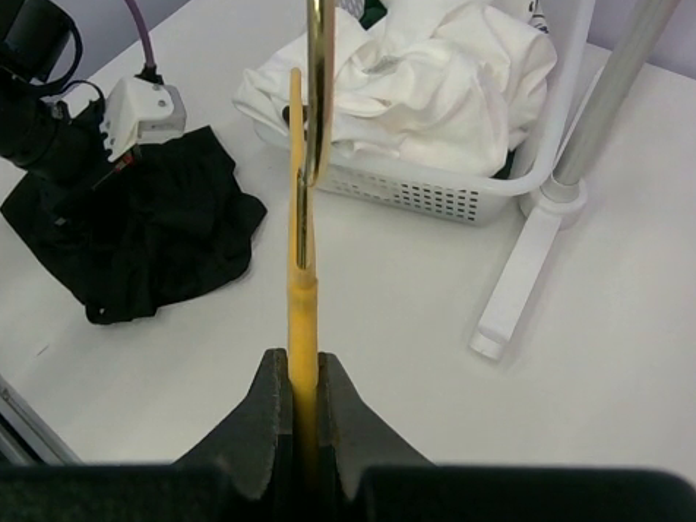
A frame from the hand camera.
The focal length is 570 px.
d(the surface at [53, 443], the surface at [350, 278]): 310 millimetres
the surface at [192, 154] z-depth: 615 millimetres
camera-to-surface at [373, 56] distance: 557 millimetres
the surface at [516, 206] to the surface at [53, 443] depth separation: 88 millimetres
